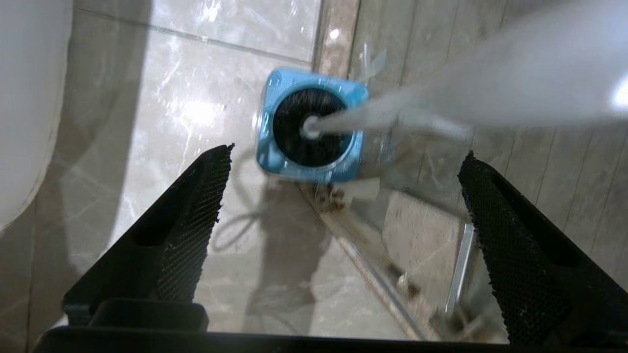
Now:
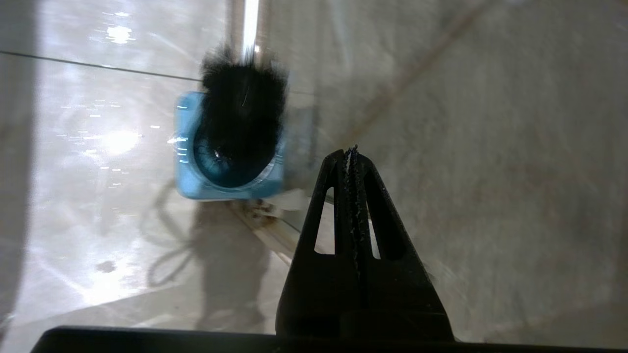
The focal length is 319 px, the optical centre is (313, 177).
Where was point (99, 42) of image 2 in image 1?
[199, 14]
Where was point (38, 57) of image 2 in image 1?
[149, 25]
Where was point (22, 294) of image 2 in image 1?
[115, 235]
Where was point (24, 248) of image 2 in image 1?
[120, 196]
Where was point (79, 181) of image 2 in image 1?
[168, 143]
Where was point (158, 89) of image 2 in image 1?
[246, 63]
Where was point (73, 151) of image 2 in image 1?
[168, 115]
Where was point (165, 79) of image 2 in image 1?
[254, 54]
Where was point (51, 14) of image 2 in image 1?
out of view
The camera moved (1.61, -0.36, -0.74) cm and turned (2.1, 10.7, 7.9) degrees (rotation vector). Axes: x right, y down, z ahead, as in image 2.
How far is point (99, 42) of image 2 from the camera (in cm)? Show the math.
Same point in image 1: (199, 14)
Lens distortion: small
Without the rotation = (199, 14) rotated by (-2.1, -10.7, -7.9) degrees = (106, 36)
Disparity in x = 106 - 99 = 7 px, too small to triangulate
Depth ≈ 39.9 cm
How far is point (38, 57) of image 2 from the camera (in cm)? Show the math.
Same point in image 1: (149, 25)
Lens distortion: small
Without the rotation = (149, 25) rotated by (-2.1, -10.7, -7.9) degrees = (46, 51)
Disparity in x = 46 - 38 = 8 px, too small to triangulate
Depth ≈ 37.8 cm
